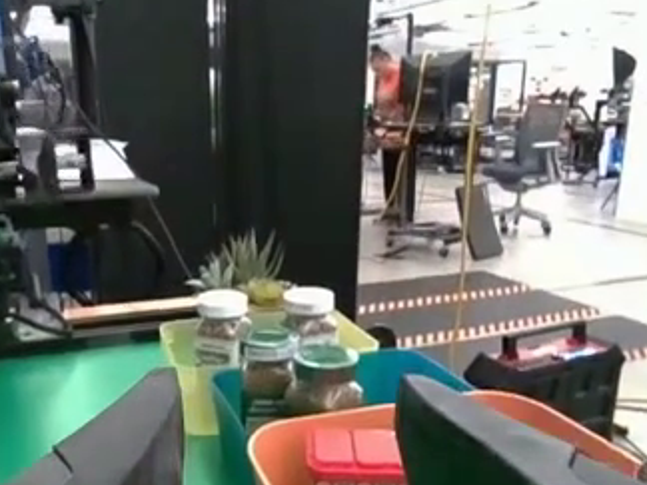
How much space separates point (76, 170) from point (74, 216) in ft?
1.524

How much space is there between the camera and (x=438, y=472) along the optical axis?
8.8 cm

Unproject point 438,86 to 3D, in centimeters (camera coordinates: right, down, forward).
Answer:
(78.9, -109.6, 482.3)

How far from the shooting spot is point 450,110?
4848 mm

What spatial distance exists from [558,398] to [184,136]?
1510mm

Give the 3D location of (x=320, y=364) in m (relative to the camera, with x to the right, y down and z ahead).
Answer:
(-0.003, 0.081, 0.428)

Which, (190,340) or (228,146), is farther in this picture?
(228,146)

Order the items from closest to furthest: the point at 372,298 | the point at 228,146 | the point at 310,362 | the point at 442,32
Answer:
the point at 310,362 < the point at 228,146 < the point at 372,298 < the point at 442,32

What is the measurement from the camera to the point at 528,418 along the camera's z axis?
0.447 metres

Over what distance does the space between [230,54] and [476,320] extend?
197.4cm

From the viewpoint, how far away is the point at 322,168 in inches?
94.85

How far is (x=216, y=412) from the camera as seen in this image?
0.492 meters

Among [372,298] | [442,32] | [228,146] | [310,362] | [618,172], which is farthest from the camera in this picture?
[618,172]

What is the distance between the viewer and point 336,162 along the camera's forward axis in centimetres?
240.6

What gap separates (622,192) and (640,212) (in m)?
0.219

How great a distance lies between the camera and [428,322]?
135.82 inches

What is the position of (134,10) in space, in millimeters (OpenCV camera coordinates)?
(-640, -781, 2161)

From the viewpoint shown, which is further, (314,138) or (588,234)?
(588,234)

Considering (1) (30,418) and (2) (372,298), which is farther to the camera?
(2) (372,298)

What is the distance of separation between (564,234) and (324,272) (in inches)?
143.19

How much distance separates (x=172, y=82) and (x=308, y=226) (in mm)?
717

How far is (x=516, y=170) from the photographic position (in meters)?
5.740

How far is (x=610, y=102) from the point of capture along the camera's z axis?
583.2 centimetres
